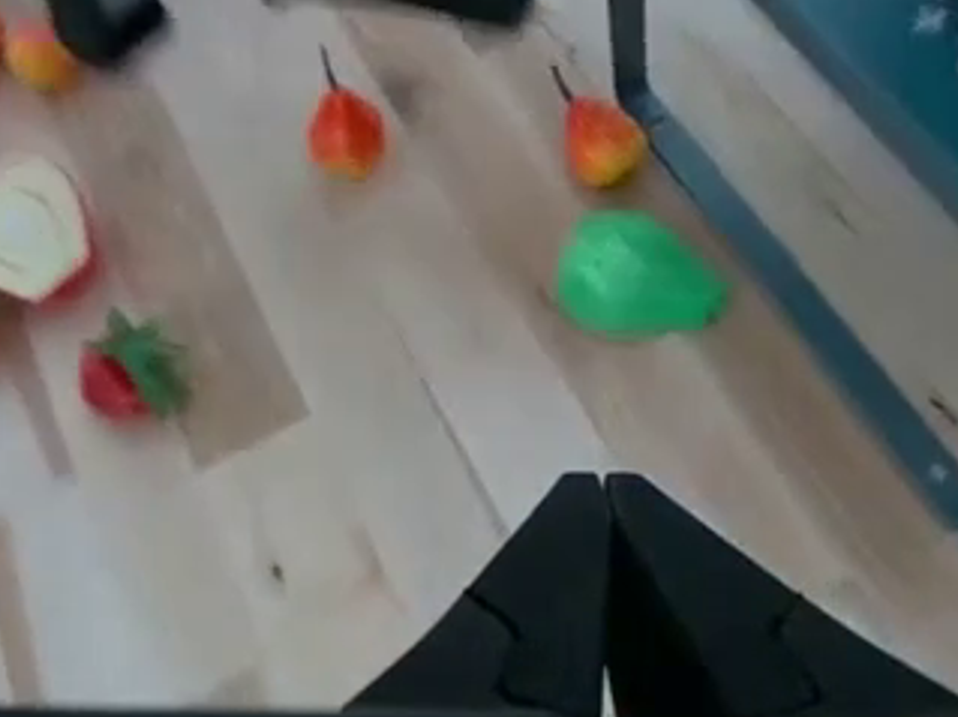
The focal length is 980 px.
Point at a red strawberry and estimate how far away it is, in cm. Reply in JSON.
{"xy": [127, 370], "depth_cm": 35.2}
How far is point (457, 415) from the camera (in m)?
0.353
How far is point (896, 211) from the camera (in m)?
0.360
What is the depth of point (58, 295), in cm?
40.3
